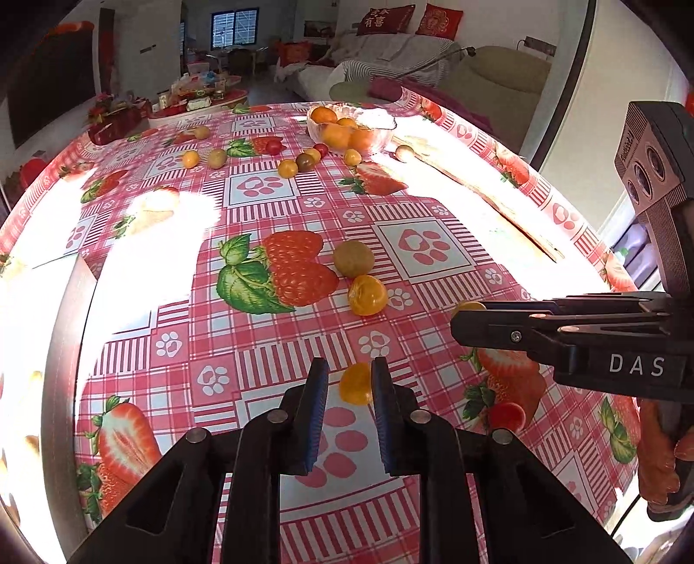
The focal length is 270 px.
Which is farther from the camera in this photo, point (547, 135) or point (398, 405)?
point (547, 135)

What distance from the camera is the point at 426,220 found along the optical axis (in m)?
0.243

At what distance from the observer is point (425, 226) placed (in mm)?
237

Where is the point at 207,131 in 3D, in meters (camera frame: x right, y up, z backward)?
(-0.227, 0.264, -0.324)

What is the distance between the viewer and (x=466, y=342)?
12.8 cm

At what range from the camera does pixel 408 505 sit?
0.102m

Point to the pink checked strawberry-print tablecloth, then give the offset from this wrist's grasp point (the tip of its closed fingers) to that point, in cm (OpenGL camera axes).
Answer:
(277, 204), offset (-6.6, 12.0, -10.0)

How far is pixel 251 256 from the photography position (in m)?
0.188

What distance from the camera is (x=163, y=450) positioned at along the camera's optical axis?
0.100 meters

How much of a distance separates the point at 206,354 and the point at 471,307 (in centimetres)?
15.1

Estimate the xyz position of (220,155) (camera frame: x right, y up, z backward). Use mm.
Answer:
(-151, 165, -256)

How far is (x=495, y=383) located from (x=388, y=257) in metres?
0.122

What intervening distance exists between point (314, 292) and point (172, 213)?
0.172 metres

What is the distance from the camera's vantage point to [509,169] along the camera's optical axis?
324mm

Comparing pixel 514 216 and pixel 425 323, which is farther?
pixel 514 216

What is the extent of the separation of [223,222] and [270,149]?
143 mm

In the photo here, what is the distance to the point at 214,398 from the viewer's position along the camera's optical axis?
124 mm

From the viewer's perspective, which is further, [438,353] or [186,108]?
[186,108]
